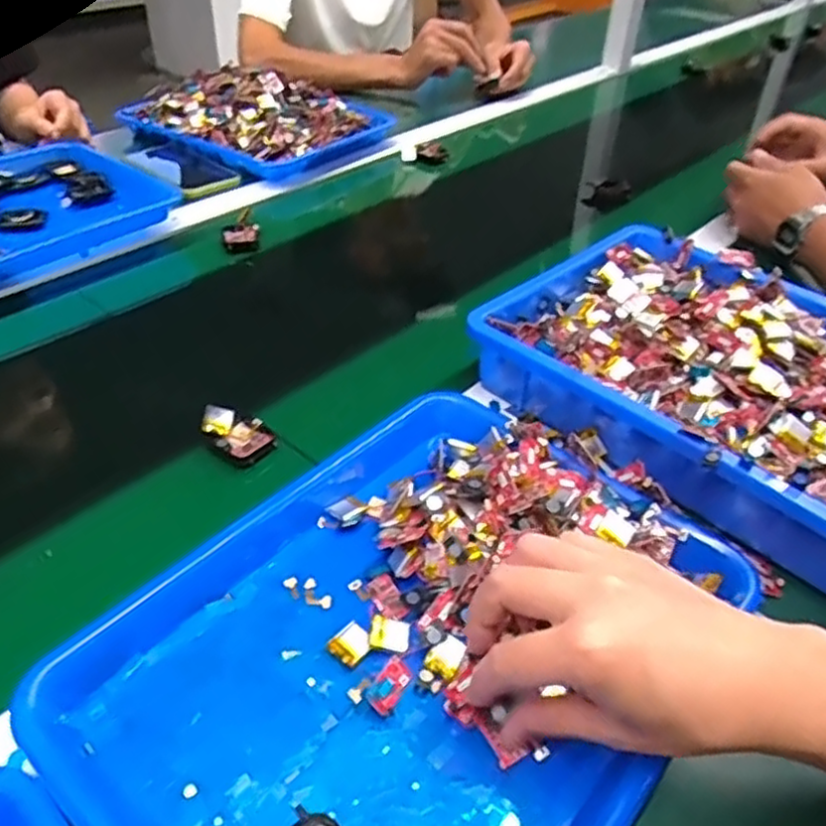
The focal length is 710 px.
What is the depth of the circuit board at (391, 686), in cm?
36.0
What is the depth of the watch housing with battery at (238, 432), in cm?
51.1
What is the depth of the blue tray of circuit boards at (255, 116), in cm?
93.6
